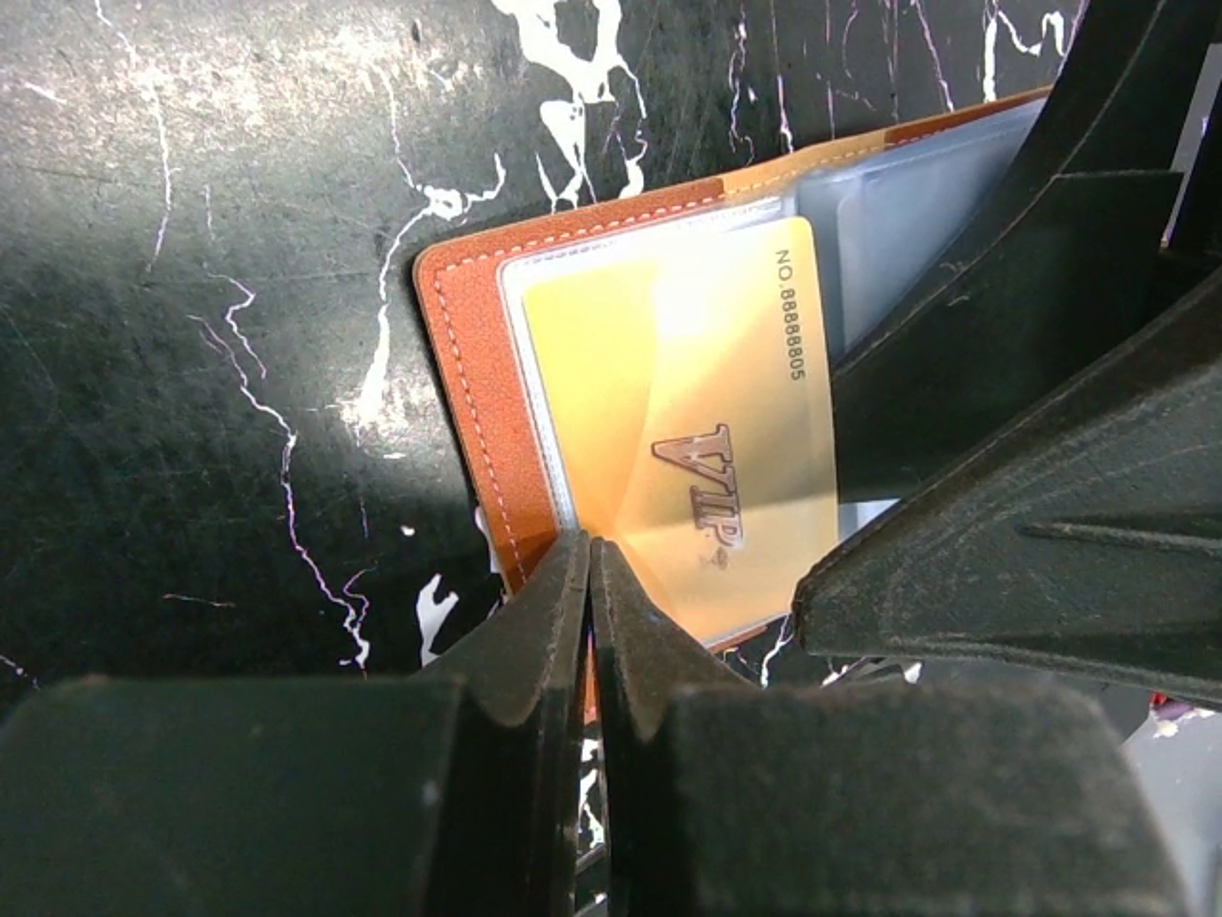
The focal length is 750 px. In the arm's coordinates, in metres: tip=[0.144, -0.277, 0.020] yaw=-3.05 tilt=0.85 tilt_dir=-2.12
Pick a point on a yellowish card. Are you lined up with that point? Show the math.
Yellowish card: pixel (680, 358)
Where the gripper would land if it went straight down: (587, 556)
Gap right in the picture: about 0.014 m
Gap up in the picture: about 0.040 m
Picture right, in the arm's axes = (cos(yaw), sin(yaw)) = (cos(-3.05), sin(-3.05)) = (-0.996, -0.091)
Picture up, in the arm's axes = (-sin(yaw), cos(yaw)) = (0.091, -0.996)
Move = gap right * picture right + gap up * picture up = 0.014 * (-0.996, -0.091) + 0.040 * (0.091, -0.996) = (-0.010, -0.041) m
Goal = tip + move = (0.144, -0.277) + (-0.010, -0.041) = (0.134, -0.318) m
Length of the move = sqrt((-0.010)^2 + (-0.041)^2) = 0.042 m
Lined up (within 0.02 m)? 0.042 >= 0.02, so no
